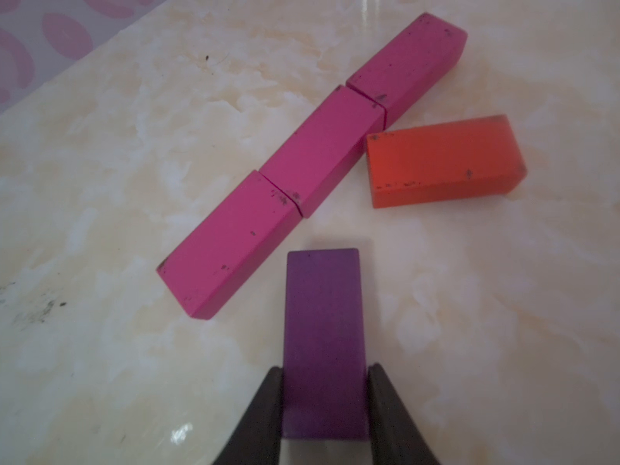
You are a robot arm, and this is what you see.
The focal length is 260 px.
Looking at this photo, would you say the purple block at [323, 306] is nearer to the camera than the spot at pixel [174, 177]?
yes
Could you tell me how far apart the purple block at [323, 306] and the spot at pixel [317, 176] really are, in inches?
2.1
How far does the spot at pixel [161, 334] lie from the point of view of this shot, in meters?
0.121
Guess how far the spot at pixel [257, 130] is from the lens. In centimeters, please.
15.2
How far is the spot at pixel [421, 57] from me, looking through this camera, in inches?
5.0
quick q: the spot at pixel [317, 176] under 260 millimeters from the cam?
yes
